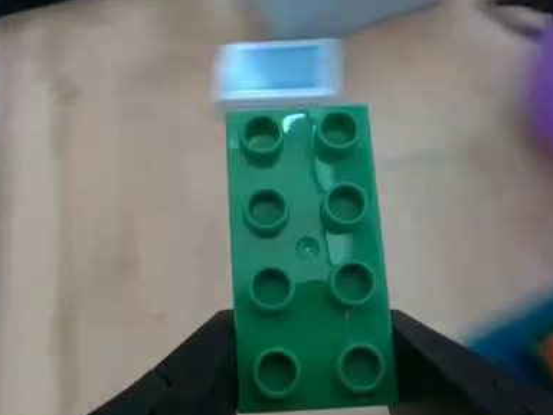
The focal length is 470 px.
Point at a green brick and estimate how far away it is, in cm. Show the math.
Location: (313, 323)
Edges: (301, 110), (318, 407)
Span in the image = √((318 - 301)² + (407 - 110)²) = 297 px
Actual span ≈ 6.5 cm
Distance from the camera = focal length · actual span / span in the image = 470 · 6.5 / 297 = 10.3 cm
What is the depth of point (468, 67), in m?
0.370
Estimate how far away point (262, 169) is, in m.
0.103
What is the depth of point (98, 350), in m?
0.286
